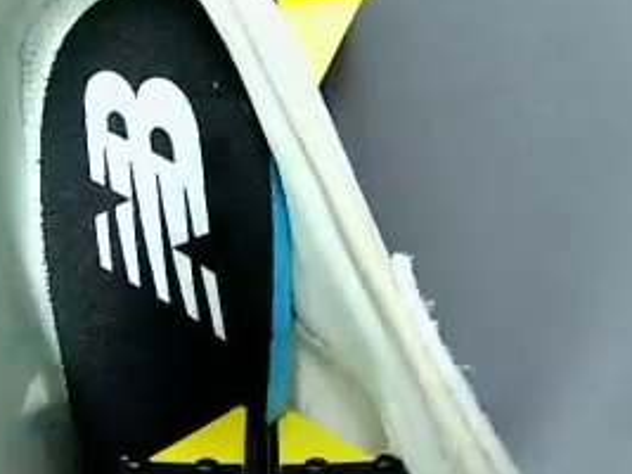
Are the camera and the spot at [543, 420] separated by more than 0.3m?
no
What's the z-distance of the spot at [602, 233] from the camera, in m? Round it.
0.14m
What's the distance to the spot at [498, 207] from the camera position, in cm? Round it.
14cm
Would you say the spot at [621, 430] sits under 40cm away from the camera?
yes
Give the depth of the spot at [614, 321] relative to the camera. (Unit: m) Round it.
0.14m
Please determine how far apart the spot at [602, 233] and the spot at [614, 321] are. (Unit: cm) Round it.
3cm
